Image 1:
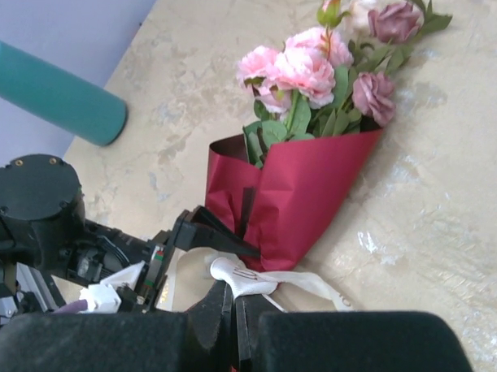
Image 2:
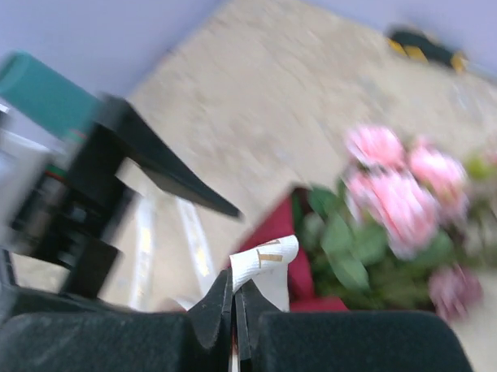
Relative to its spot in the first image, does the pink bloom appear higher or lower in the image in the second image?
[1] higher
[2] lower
2

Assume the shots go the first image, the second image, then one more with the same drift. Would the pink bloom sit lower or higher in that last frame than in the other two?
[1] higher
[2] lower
2

